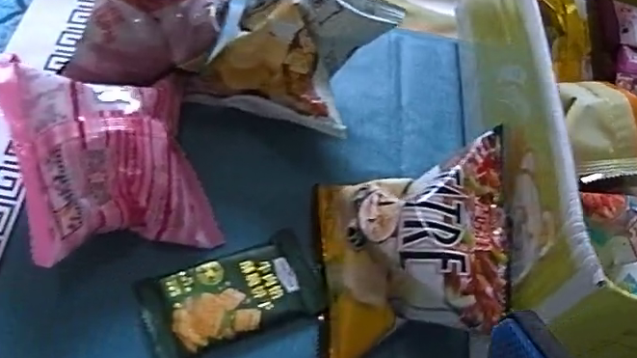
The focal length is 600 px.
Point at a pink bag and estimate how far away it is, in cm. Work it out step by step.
Pixel: (100, 155)
Edges: (22, 173), (174, 134)
Size in the image = sqrt((174 - 22)**2 + (173 - 134)**2) = 157 px
Actual size ~ 8.6 cm
Distance = focal length * actual size / size in the image = 600 * 8.6 / 157 = 32.9 cm
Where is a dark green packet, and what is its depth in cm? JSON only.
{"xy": [230, 312], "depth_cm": 31.2}
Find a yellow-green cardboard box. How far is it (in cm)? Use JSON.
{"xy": [517, 93], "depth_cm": 29.2}
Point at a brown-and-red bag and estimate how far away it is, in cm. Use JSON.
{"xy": [423, 249], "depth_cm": 26.6}
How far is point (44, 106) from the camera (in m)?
0.310
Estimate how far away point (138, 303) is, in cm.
31.8
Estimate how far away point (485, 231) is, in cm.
27.5
